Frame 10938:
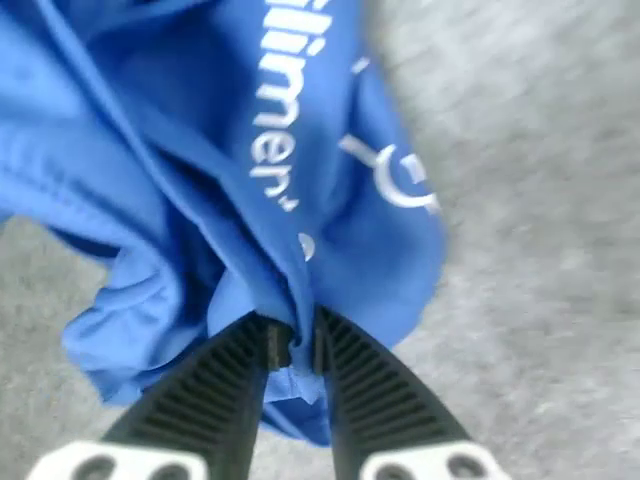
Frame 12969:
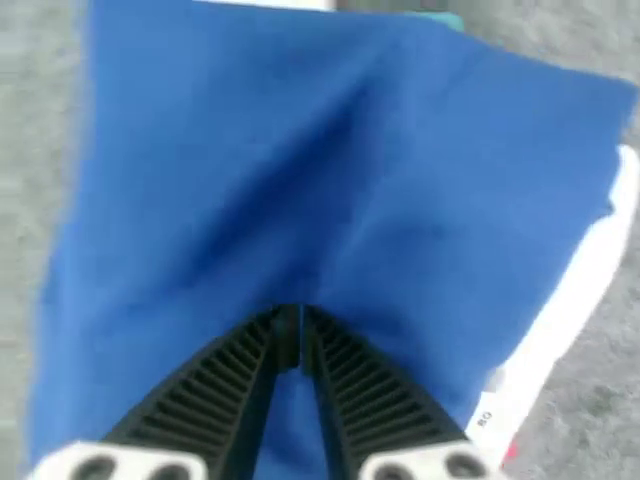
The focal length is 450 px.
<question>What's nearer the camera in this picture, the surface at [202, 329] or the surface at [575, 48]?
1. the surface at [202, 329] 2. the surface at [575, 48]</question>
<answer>1</answer>
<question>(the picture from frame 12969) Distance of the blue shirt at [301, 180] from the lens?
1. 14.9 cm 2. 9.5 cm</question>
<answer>1</answer>
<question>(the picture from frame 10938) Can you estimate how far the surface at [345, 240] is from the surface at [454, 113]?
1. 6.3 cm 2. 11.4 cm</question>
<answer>1</answer>
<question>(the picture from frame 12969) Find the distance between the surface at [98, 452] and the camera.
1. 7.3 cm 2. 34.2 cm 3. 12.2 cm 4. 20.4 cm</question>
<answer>1</answer>
